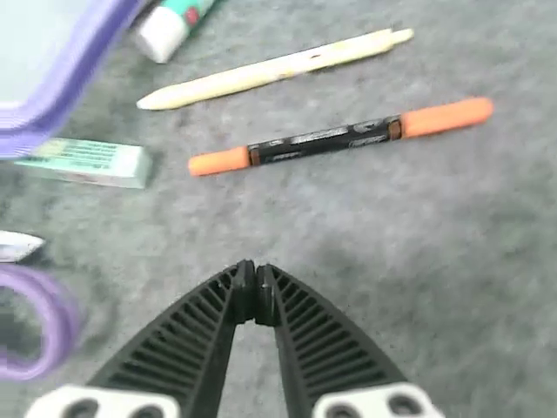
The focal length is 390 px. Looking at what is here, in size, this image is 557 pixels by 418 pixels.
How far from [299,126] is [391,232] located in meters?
0.071

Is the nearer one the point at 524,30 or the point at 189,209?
the point at 189,209

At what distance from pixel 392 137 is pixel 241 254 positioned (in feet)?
0.296

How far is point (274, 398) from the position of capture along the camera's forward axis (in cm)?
15.2

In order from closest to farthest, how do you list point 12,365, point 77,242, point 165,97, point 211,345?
point 211,345 → point 12,365 → point 77,242 → point 165,97

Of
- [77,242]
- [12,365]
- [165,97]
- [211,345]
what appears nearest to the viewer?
[211,345]

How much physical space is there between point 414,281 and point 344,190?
52 mm

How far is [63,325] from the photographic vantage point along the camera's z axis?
153mm

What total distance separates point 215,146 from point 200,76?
5.0 centimetres

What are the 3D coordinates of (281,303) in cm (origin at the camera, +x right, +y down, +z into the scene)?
(-0.2, 2.6, 11.0)

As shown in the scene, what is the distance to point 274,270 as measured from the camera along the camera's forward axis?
12.6 centimetres

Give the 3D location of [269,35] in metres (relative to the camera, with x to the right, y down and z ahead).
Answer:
(-0.010, -0.102, 0.231)

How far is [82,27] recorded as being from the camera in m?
0.173

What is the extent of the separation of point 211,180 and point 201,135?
0.028 meters

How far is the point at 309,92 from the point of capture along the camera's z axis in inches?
8.28

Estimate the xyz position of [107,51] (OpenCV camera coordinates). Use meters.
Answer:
(-0.084, -0.073, 0.184)

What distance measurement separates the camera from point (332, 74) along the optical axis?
0.215 metres

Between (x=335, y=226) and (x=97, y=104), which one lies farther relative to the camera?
(x=97, y=104)

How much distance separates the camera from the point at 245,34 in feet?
0.763

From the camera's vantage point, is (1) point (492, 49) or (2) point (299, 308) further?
(1) point (492, 49)

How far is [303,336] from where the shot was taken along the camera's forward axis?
0.325ft

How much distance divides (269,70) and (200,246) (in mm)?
101

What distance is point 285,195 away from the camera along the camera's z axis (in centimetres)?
18.6
